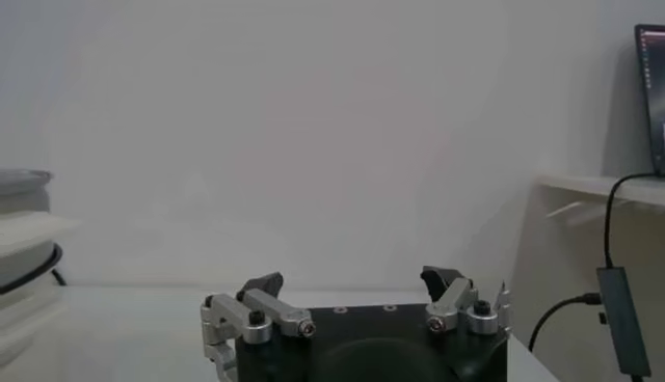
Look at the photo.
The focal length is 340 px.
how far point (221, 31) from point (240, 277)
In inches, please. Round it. About 16 inches
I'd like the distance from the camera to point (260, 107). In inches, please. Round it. About 22 inches
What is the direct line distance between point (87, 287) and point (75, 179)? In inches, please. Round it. About 8 inches
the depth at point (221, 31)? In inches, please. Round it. About 21 inches
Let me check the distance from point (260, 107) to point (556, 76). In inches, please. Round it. About 19 inches
